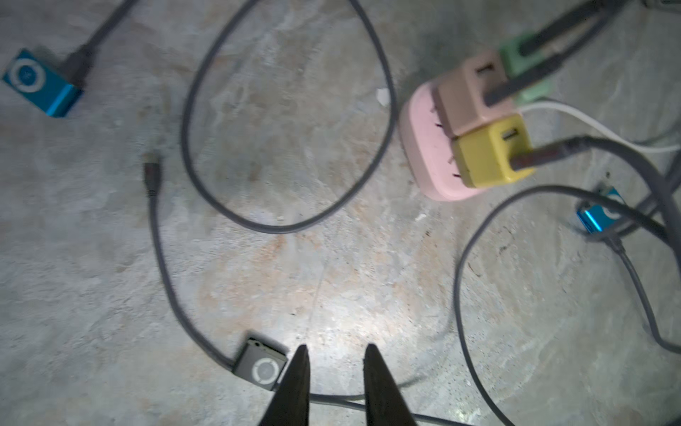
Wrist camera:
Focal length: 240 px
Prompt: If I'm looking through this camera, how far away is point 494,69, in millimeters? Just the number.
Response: 152

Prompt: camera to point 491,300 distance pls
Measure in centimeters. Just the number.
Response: 24.4

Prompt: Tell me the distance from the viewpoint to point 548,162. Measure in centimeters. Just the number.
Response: 13.5

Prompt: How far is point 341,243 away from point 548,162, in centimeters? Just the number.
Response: 15.4

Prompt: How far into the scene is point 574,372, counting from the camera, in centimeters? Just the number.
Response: 26.0

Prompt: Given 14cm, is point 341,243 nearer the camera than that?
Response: no

